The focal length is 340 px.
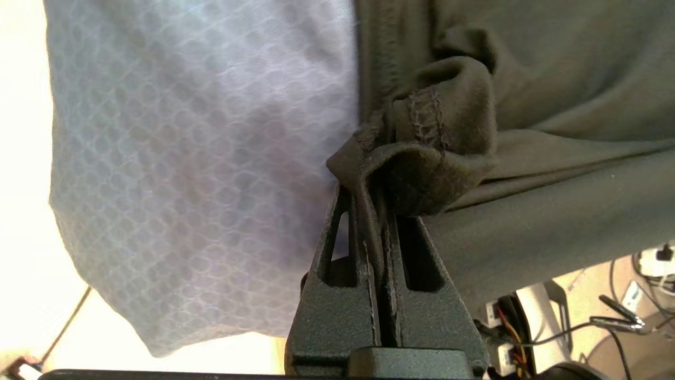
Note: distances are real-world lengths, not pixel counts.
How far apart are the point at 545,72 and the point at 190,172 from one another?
14.9 cm

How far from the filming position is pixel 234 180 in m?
0.132

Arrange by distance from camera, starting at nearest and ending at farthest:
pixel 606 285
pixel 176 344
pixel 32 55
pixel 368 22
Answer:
pixel 368 22 < pixel 176 344 < pixel 32 55 < pixel 606 285

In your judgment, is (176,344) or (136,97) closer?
(136,97)

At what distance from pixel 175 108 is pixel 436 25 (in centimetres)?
10.3

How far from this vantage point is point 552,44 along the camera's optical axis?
0.464ft

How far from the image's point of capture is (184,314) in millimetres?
152

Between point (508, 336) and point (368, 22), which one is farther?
point (508, 336)

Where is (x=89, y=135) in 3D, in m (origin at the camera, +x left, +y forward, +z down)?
(0.100, 0.138, -0.024)

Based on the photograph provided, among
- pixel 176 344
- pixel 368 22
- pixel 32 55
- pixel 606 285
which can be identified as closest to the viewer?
pixel 368 22

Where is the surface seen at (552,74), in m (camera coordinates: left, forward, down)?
(-0.090, 0.143, -0.051)

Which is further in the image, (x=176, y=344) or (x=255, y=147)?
(x=176, y=344)

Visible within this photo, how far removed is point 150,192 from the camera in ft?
0.448

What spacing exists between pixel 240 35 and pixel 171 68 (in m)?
0.027

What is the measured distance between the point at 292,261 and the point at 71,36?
0.121 m

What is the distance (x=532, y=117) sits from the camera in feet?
0.481

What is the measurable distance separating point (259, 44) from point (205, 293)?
10.3cm

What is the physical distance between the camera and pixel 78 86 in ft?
0.447

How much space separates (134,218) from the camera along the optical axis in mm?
142

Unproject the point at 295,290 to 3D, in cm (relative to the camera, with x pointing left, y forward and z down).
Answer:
(1.9, 15.0, 4.2)

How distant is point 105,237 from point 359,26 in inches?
5.39

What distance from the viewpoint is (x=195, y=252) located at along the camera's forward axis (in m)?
0.142

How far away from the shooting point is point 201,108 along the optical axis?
0.124 meters
